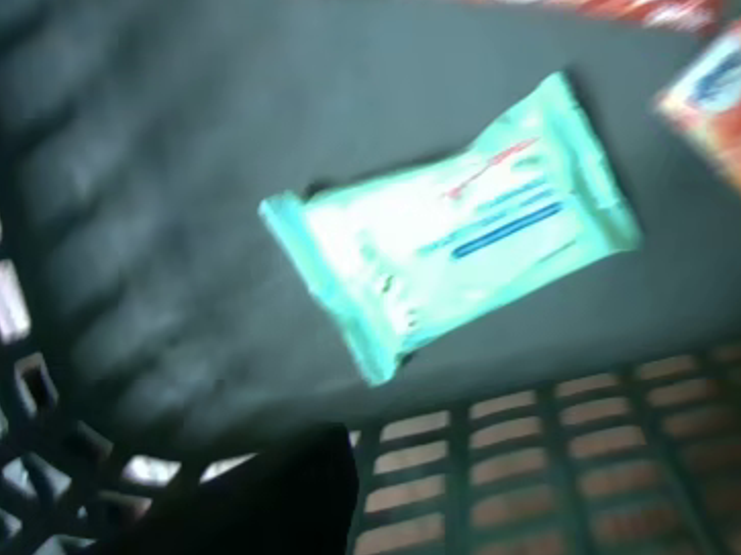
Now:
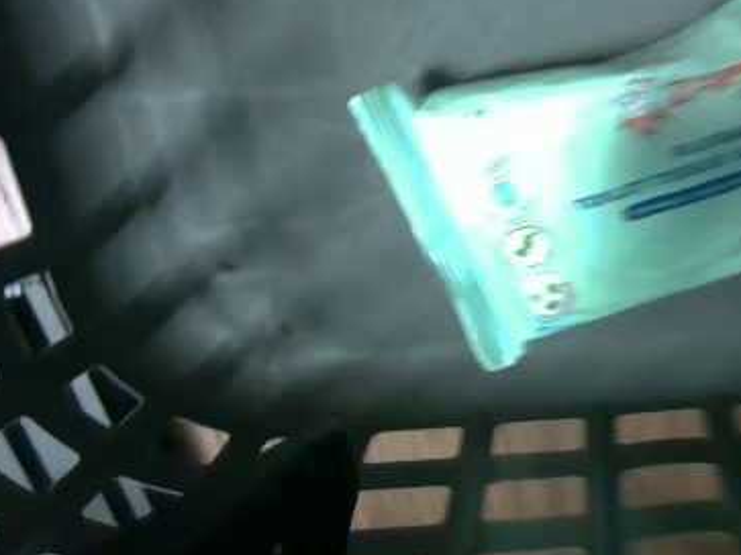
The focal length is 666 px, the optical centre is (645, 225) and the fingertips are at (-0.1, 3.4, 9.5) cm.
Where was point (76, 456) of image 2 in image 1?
[69, 480]
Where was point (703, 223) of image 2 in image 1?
[506, 254]
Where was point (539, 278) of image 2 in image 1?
[400, 306]
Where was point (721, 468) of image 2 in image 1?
[544, 421]
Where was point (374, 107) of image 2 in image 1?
[276, 206]
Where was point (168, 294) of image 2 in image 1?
[127, 370]
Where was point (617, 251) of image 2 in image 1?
[451, 280]
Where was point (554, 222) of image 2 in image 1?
[405, 266]
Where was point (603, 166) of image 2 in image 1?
[431, 224]
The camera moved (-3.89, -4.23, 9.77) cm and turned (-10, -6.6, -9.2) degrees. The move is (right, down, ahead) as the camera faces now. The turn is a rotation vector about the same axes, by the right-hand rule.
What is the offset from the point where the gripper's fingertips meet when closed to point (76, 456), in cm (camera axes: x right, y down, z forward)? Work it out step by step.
Match in image 1: (69, 480)
Lens distortion: small
Corrected for the turn = (69, 480) rotated by (10, 6.6, 9.2) degrees = (189, 262)
Parallax in y = 262 - 456 = -194 px
Pixels from centre = 262 - 225 = 37 px
Depth = (focal length * move down - pixels from centre * move ahead) / parallax = (666 * (-4.23) - 37 * 9.77) / (-194) = (-2817.18 - 361.49) / (-194) = -3178.67 / (-194) = 16.4 cm
Right of the camera: about -14.2 cm
Down from the camera: about 5.8 cm
Offset = (right, down, depth) - fingertips = (-14.2, 5.8, 16.4) - (-0.1, 3.4, 9.5) = (-14.1, 2.4, 6.9) cm
Between the fingers? no
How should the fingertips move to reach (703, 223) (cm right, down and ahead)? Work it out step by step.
Match in image 1: (506, 254)
Lens distortion: small
Corrected for the turn = (506, 254) rotated by (10, 6.6, 9.2) degrees = (590, 122)
Parallax in x = 590 - 703 = -113 px
Pixels from centre = 590 - 645 = -55 px
Depth = (focal length * move right - pixels from centre * move ahead) / parallax = (666 * (-3.89) - (-55) * 9.77) / (-113) = (-2590.74 - (-537.35)) / (-113) = -2053.39 / (-113) = 18.2 cm
Right of the camera = (x - centre x) * depth / focal length = (703 - 645) * 18.2 / 666 = 1.6 cm
Down from the camera = (y - centre y) * depth / focal length = (223 - 225) * 18.2 / 666 = -0.1 cm
Offset = (right, down, depth) - fingertips = (1.6, -0.1, 18.2) - (-0.1, 3.4, 9.5) = (1.7, -3.5, 8.7) cm
Between the fingers? no
